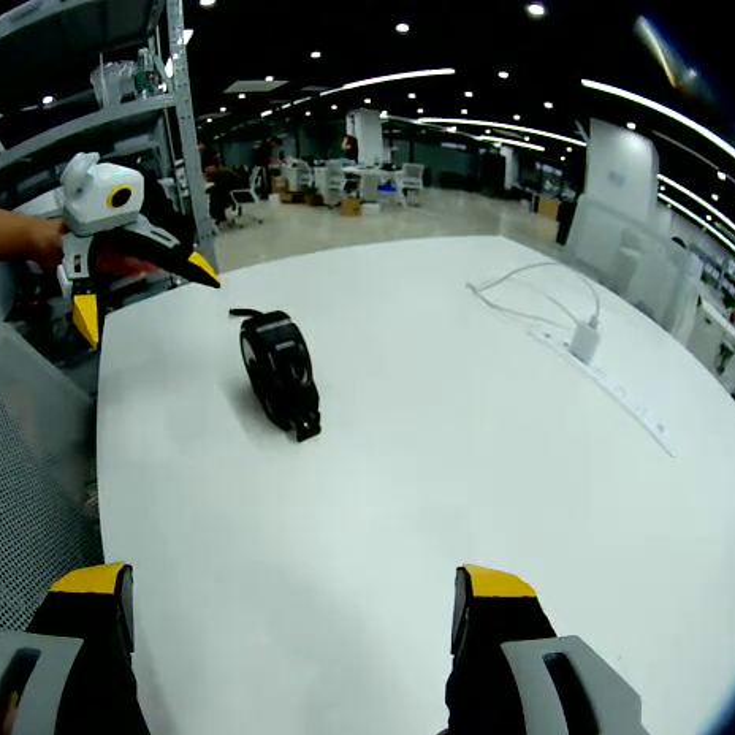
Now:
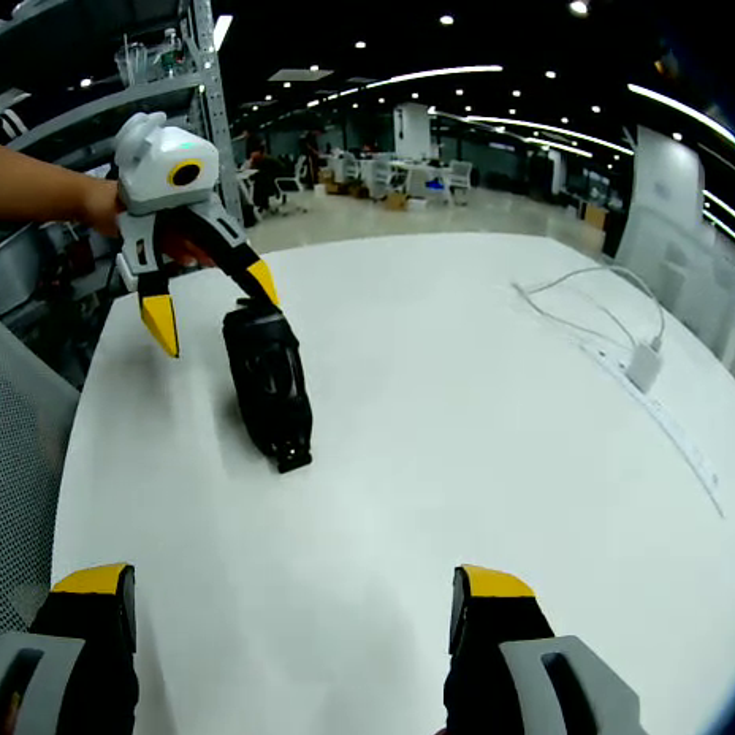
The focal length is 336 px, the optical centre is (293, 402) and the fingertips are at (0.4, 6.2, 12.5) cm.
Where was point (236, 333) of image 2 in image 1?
[255, 334]
